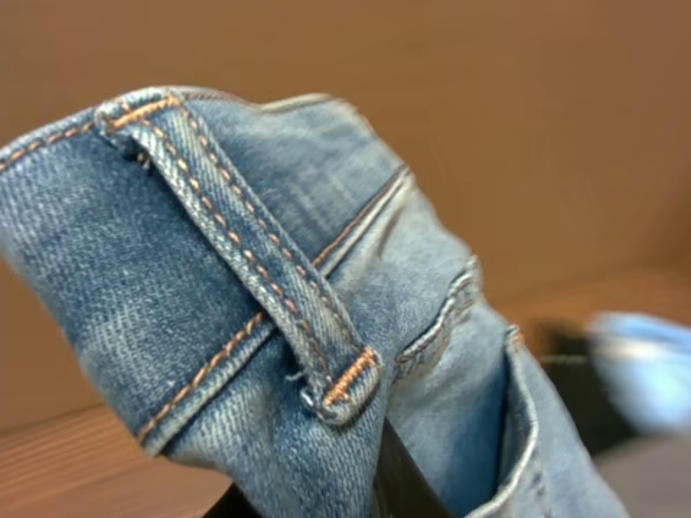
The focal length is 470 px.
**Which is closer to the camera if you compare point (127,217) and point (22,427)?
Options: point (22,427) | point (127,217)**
point (127,217)

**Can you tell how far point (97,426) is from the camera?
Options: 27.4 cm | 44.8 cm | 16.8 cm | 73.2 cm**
44.8 cm

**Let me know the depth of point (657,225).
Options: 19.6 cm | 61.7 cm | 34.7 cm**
61.7 cm

